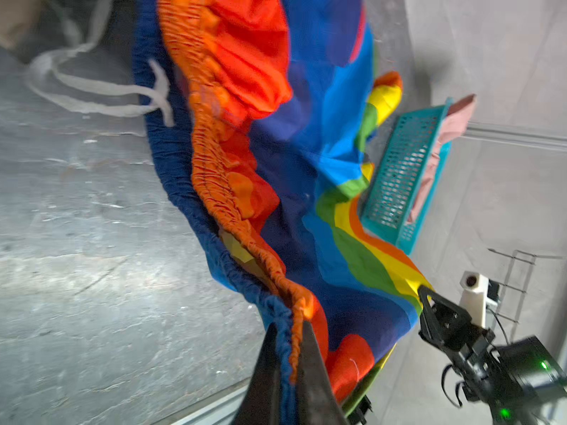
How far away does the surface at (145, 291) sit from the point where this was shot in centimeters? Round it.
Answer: 23
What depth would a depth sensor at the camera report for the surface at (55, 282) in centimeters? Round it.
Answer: 18
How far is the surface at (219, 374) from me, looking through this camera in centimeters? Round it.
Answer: 35
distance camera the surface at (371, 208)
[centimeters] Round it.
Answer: 57
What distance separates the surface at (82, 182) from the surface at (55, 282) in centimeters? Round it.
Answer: 7
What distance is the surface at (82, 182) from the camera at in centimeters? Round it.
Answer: 17
